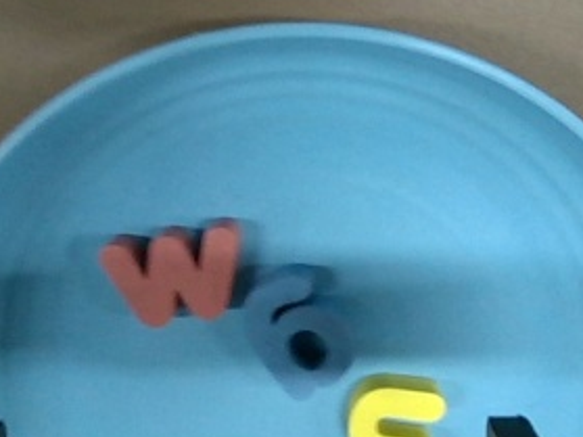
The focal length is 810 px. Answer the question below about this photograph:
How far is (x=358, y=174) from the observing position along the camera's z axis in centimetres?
20.4

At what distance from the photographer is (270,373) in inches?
8.81

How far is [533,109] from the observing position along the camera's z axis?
0.18 m

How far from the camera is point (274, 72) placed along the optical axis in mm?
188

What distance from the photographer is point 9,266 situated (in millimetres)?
208

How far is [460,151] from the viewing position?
0.650ft

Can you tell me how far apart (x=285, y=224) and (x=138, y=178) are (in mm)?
39

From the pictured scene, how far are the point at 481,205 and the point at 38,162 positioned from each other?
109mm

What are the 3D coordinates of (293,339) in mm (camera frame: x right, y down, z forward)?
(1, 31, 212)

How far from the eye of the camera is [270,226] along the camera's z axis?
20.9 cm

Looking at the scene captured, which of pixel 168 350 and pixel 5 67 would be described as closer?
pixel 5 67

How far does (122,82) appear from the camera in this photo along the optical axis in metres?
0.18

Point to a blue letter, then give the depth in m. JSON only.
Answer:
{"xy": [304, 341], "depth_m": 0.214}

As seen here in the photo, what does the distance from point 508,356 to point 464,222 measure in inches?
1.58

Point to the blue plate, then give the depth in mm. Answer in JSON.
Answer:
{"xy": [510, 216], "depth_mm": 205}

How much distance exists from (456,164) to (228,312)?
71 mm

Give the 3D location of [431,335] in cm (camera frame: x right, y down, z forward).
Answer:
(3.7, 3.1, 21.8)
